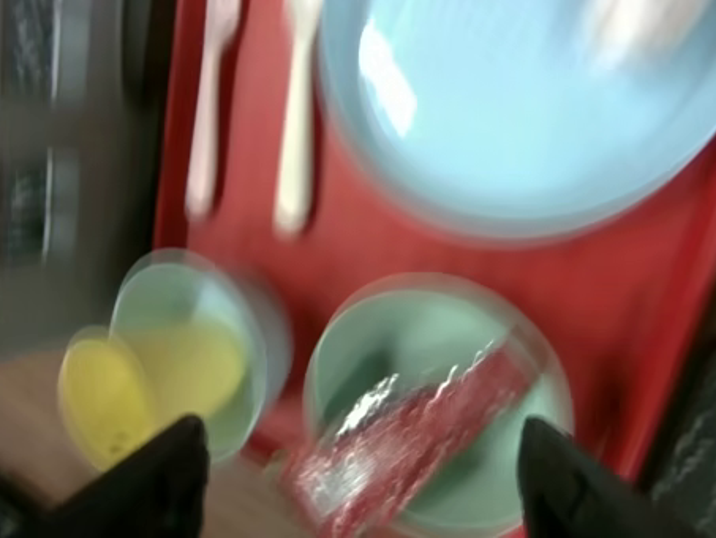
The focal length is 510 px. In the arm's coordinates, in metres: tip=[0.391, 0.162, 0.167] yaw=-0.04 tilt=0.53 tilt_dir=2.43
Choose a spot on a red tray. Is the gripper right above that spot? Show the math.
Red tray: at (610, 287)
Spot straight below the gripper: (511, 289)
Gap right in the picture ≈ 0.044 m
Gap up in the picture ≈ 0.005 m
Picture right, in the arm's axes = (cos(yaw), sin(yaw)) = (cos(-0.04), sin(-0.04)) = (0.999, -0.040)
Picture up, in the arm's axes = (-sin(yaw), cos(yaw)) = (0.040, 0.999)
Move = gap right * picture right + gap up * picture up = 0.044 * (0.999, -0.040) + 0.005 * (0.040, 0.999) = (0.044, 0.003) m
Target = tip + move = (0.391, 0.162) + (0.044, 0.003) = (0.435, 0.165) m
Length of the move = sqrt(0.044^2 + 0.003^2) = 0.044 m
Lined up (within 0.02 m)? 0.044 >= 0.02, so no
